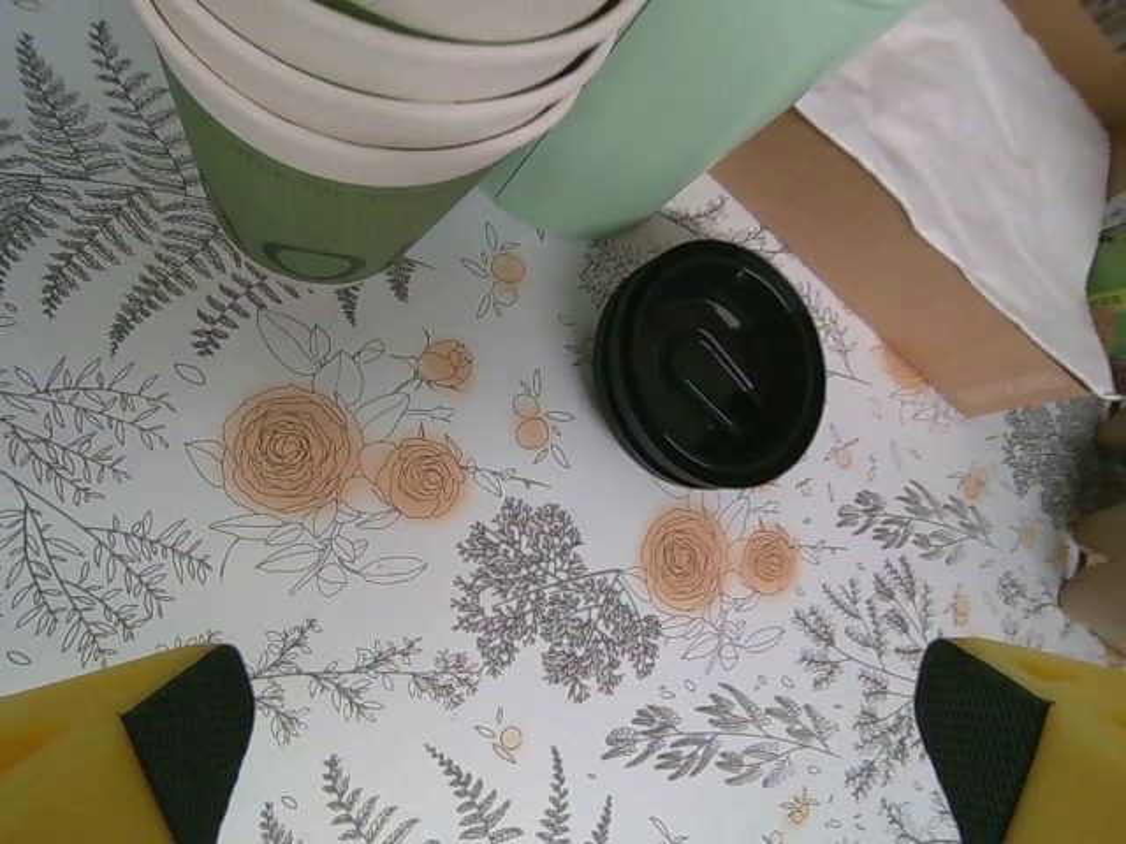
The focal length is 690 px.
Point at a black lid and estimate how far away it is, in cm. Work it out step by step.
Location: (709, 361)
Edge pixels: (709, 241), (709, 486)
Span in the image = 486 - 241 = 245 px
Actual span ≈ 8.8 cm
Distance = focal length * actual span / span in the image = 690 * 8.8 / 245 = 24.8 cm
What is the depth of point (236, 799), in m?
0.189
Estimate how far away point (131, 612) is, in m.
0.185
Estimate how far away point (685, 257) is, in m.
0.243
